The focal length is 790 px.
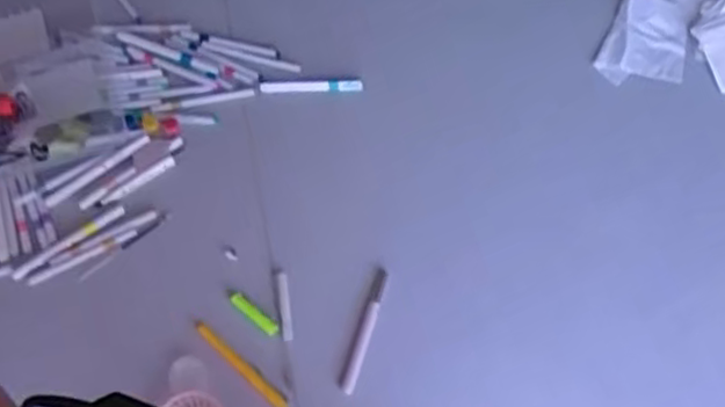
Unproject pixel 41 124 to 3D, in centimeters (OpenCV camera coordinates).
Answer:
(-38.4, -9.4, 95.7)

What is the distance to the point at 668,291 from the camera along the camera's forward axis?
95.2 cm

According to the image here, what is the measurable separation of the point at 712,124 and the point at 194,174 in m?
0.664

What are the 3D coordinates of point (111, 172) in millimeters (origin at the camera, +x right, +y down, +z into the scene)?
(-294, -37, 938)

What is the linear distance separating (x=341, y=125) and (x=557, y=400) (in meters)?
0.409

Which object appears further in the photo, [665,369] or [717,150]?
[717,150]

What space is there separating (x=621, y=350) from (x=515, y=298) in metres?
0.140

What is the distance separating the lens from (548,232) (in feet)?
3.157

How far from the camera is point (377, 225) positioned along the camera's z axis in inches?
36.22

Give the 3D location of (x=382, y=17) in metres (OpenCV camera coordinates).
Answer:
(0.026, -0.246, 1.054)

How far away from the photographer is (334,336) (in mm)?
868

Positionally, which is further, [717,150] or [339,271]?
[717,150]

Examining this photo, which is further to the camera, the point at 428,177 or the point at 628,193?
the point at 628,193

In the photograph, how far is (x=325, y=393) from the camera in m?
0.852

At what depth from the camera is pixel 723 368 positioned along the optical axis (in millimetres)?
927

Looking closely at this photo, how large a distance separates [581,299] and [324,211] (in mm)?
318

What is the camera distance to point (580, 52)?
3.452ft

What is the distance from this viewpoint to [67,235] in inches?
35.75

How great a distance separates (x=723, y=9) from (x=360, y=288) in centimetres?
60.7

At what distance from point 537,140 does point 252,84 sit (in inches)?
15.06

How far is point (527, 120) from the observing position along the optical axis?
3.473ft
